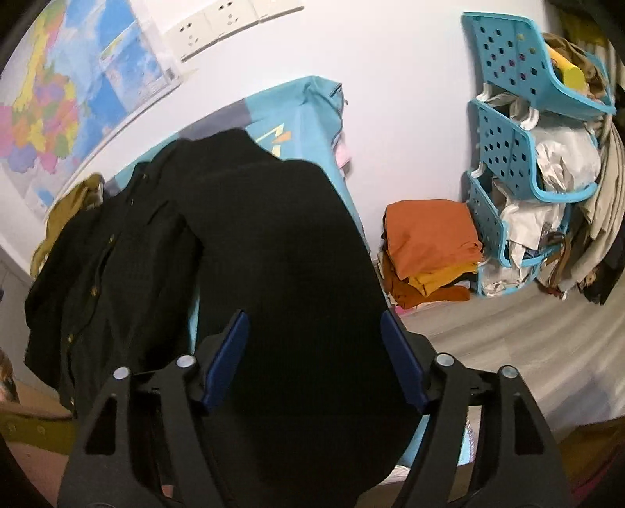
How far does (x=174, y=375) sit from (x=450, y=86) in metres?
0.610

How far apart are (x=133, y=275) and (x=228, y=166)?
167 mm

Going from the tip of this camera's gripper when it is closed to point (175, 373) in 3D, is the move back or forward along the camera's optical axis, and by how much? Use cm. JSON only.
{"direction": "back", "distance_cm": 6.5}

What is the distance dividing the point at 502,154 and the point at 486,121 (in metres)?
0.084

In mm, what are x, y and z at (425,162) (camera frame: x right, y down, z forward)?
(280, -236, 529)

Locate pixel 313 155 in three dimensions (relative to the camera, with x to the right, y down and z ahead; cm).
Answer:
(-0.1, -10.6, 23.9)

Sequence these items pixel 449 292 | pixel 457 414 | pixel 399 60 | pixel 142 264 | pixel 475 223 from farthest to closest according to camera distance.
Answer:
pixel 449 292 > pixel 475 223 > pixel 399 60 > pixel 142 264 > pixel 457 414

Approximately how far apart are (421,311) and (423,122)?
61.8cm

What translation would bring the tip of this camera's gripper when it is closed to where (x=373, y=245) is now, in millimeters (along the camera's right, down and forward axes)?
(195, -75, 660)

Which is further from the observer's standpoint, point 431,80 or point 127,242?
point 431,80

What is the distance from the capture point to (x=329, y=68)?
349mm

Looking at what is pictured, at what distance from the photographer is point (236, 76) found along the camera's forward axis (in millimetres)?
343

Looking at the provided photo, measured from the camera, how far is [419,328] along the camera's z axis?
75.7cm

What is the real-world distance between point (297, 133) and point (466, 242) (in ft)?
1.750

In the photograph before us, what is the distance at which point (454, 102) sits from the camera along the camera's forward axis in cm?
39.3

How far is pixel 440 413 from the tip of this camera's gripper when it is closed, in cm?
8.6

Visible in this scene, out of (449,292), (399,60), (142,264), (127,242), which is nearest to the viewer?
(142,264)

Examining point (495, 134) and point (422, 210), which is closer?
point (495, 134)

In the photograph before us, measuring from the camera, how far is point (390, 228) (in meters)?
0.662

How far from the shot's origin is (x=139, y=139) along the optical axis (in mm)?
400

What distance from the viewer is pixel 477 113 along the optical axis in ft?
1.328

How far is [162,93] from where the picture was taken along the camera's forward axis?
0.332m

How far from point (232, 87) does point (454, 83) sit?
1.516 feet

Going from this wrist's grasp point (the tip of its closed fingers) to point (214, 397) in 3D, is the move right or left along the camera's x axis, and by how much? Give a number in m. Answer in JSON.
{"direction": "left", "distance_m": 0.034}

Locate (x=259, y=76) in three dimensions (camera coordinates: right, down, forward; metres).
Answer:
(-0.101, -0.335, 0.348)

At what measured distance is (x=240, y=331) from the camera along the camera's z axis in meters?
0.098

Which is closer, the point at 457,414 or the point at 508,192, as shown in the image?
the point at 457,414
